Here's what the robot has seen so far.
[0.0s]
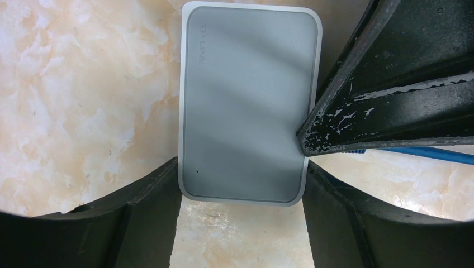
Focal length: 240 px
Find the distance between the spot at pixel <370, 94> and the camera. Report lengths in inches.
approx. 3.9 inches
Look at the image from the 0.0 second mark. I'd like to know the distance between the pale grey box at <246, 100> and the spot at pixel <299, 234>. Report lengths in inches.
approx. 3.9 inches
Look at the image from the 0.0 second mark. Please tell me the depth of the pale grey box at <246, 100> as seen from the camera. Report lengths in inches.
approx. 4.9 inches
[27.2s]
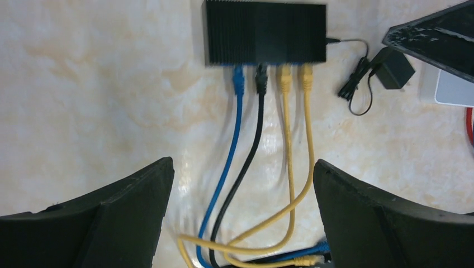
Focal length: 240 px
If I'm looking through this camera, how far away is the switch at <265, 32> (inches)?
approx. 10.1 inches
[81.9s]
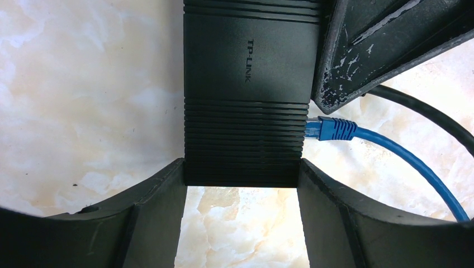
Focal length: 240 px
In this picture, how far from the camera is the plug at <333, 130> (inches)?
approx. 5.5 inches
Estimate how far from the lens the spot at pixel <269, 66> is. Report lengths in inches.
approx. 4.7 inches
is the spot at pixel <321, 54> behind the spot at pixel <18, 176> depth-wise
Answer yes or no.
no
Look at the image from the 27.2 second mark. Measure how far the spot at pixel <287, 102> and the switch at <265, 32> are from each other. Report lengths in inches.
approx. 3.3 inches
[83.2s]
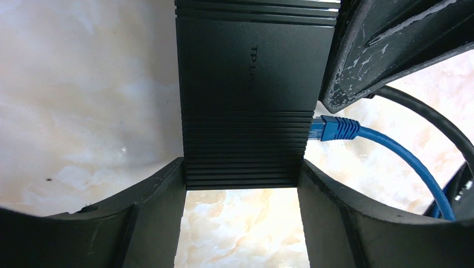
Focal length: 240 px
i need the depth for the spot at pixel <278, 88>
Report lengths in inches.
approx. 4.5 inches
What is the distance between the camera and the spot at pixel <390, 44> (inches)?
approx. 4.1 inches
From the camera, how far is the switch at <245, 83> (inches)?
approx. 4.4 inches
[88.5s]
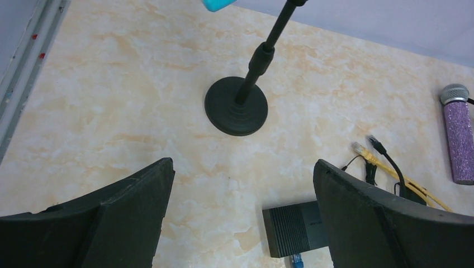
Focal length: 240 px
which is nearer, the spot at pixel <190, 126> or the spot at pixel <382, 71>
the spot at pixel <190, 126>
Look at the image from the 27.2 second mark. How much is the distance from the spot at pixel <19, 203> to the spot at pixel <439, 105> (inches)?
approx. 22.4 inches
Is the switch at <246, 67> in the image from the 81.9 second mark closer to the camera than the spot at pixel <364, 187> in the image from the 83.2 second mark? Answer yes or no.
yes
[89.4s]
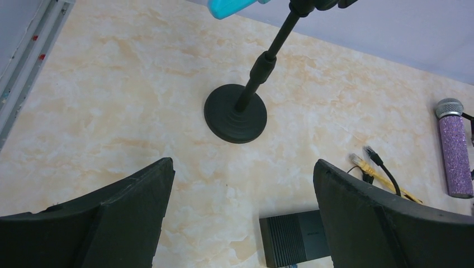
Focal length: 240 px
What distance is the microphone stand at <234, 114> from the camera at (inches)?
approx. 15.7 inches
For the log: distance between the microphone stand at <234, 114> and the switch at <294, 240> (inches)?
approx. 8.2 inches
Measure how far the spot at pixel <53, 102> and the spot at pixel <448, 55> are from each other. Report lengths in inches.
approx. 34.4 inches
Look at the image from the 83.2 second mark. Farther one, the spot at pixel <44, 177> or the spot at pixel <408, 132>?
the spot at pixel <408, 132>
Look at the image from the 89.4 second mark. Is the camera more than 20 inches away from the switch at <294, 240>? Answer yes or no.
no
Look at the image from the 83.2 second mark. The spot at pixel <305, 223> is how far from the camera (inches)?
approx. 4.9 inches
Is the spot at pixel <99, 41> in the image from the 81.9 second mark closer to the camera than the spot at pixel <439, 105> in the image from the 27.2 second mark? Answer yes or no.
yes
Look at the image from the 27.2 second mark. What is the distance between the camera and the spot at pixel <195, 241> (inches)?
approx. 11.5 inches
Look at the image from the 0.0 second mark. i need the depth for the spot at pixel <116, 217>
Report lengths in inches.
approx. 2.7 inches
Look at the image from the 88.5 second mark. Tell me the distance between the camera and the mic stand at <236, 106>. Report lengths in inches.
approx. 15.7 inches
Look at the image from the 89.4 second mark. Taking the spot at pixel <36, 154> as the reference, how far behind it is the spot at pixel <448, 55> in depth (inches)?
approx. 12.4 inches
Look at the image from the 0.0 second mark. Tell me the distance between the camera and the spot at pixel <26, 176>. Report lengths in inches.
approx. 6.1 inches
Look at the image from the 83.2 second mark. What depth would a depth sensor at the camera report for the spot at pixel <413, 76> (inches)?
approx. 7.6 inches
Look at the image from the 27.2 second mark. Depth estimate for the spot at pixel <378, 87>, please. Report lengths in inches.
approx. 13.4 inches
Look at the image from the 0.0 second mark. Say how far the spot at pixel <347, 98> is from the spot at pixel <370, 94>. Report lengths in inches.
approx. 0.4 inches
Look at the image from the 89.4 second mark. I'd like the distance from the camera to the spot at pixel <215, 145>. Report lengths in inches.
approx. 15.2 inches
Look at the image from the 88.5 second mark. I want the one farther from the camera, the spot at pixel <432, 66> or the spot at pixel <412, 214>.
the spot at pixel <432, 66>
